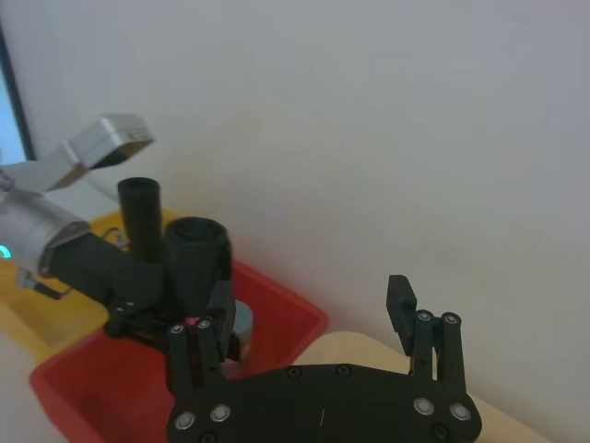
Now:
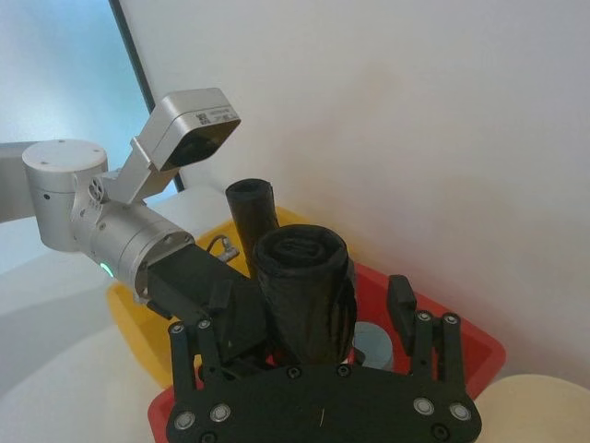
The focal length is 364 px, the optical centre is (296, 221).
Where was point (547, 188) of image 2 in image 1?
[360, 210]
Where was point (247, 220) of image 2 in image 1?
[136, 212]
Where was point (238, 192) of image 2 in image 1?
[131, 188]
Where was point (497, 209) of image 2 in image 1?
[331, 221]
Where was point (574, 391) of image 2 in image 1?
[364, 341]
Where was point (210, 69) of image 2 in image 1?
[100, 64]
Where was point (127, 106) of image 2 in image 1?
out of view
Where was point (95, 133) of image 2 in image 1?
out of view
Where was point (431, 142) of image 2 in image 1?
[292, 169]
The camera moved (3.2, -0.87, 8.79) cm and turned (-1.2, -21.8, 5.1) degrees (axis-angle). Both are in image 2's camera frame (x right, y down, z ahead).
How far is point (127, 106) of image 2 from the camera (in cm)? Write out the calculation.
Match in image 1: out of view, so can't triangulate
Depth ≈ 85.5 cm
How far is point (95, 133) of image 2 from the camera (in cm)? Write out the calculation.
Match in image 1: out of view, so can't triangulate
Depth ≈ 87.8 cm
